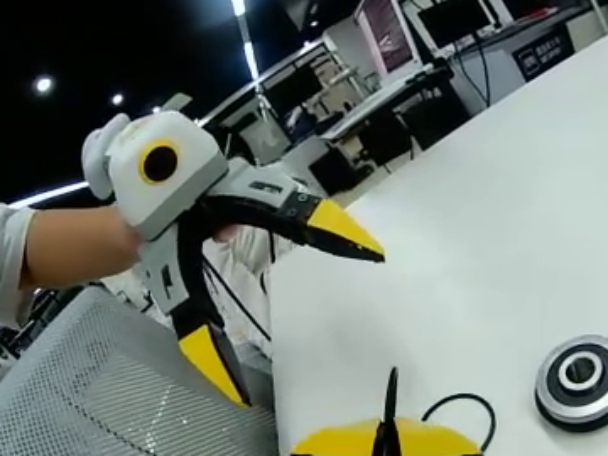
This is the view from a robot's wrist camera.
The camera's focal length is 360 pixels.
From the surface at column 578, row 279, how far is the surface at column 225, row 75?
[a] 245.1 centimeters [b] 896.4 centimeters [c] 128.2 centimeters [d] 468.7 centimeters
d
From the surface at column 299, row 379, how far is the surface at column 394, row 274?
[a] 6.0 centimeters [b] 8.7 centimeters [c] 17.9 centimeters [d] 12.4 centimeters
d
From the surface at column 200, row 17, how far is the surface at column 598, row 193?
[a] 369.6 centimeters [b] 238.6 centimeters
a
